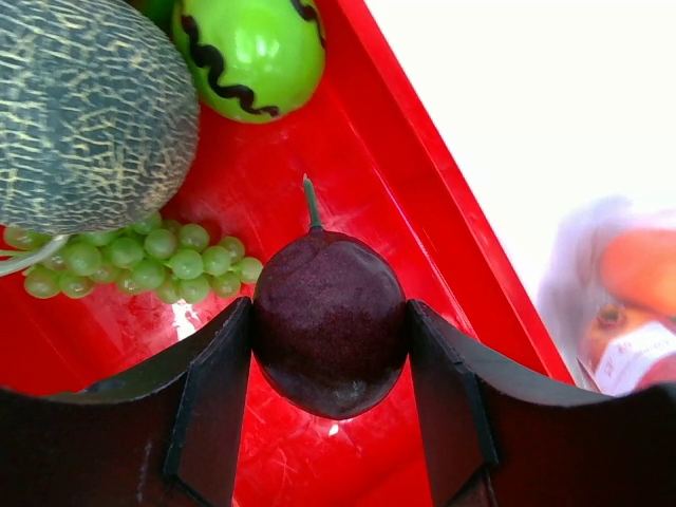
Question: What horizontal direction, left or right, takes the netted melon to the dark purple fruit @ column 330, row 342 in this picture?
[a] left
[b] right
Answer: [b]

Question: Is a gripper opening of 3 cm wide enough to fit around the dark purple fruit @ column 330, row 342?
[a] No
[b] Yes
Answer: [a]

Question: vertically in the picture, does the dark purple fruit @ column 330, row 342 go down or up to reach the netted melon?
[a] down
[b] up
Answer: [b]

